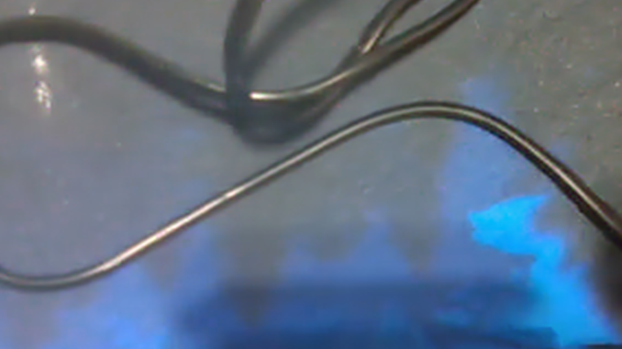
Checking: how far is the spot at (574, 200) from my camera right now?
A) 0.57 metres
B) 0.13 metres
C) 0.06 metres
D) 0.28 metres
D) 0.28 metres
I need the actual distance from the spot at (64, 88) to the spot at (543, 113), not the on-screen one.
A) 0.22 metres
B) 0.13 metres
B) 0.13 metres
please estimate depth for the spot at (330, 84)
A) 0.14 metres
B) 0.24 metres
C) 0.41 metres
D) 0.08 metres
B) 0.24 metres
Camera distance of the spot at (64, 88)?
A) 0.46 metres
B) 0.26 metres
B) 0.26 metres
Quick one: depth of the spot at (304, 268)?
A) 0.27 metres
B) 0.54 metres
A) 0.27 metres
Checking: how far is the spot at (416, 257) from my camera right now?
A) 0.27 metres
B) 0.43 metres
A) 0.27 metres
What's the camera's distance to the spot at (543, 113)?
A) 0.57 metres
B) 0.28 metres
B) 0.28 metres
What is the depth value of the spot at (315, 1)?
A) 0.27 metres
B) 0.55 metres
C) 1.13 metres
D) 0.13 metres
A) 0.27 metres
